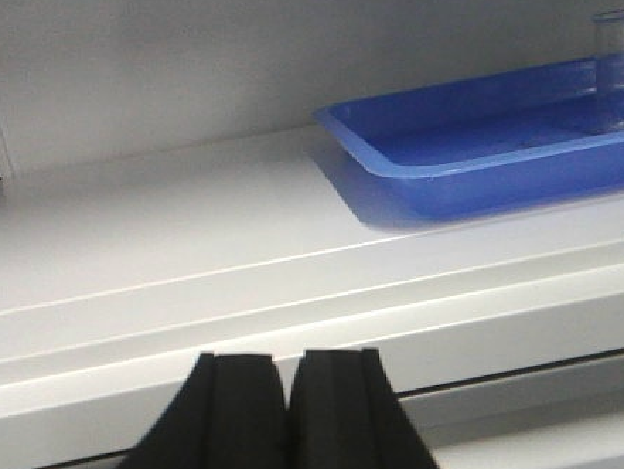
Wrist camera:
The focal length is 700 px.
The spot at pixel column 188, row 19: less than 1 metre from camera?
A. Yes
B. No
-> A
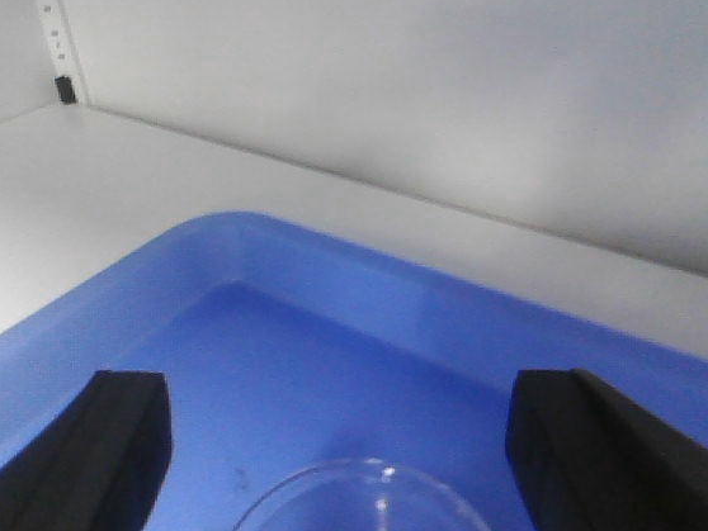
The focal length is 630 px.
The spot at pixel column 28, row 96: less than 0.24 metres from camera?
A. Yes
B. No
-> B
